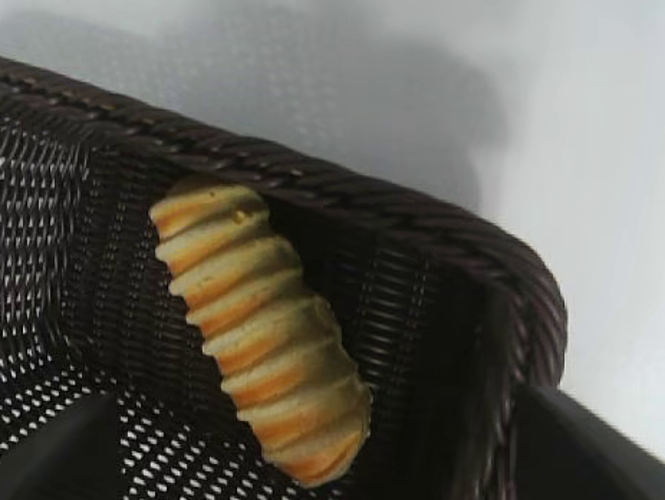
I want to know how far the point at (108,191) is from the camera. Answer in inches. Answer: Approx. 16.9 in
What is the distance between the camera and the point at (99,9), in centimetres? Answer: Approx. 40.4 cm
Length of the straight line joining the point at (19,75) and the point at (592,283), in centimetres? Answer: Approx. 26.1 cm
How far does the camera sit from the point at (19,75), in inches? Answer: Approx. 12.6 in
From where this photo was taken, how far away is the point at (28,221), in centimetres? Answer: Approx. 41.5 cm
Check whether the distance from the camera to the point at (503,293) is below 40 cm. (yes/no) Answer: Yes
